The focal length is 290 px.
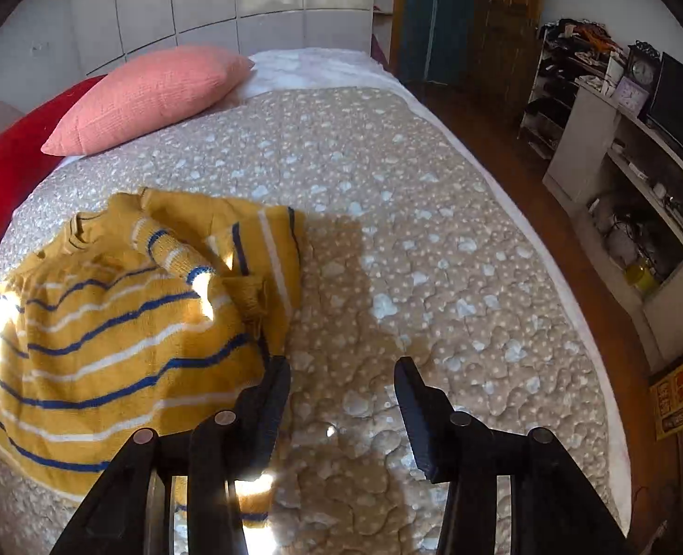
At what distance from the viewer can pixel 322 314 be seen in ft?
0.608

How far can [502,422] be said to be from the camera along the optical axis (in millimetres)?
139

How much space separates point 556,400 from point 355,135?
0.354 metres

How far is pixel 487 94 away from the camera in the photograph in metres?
1.881

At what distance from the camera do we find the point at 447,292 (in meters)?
0.194

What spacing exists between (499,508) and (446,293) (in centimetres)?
15.1

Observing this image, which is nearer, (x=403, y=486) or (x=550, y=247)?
(x=403, y=486)

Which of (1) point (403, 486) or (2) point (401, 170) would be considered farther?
(2) point (401, 170)

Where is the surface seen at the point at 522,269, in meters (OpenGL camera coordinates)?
(0.153, 0.009, -0.210)

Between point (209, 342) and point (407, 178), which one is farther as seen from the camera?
point (407, 178)

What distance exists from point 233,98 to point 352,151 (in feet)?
1.176

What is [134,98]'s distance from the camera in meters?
0.312

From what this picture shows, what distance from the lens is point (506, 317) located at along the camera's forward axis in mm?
182

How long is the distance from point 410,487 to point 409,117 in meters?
0.454

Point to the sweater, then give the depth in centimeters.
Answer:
(114,321), 13.0 centimeters

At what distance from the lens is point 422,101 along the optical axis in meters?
1.926

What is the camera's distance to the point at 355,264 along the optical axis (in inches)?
8.26

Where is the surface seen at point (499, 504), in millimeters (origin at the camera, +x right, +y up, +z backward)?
(93, -131, -108)
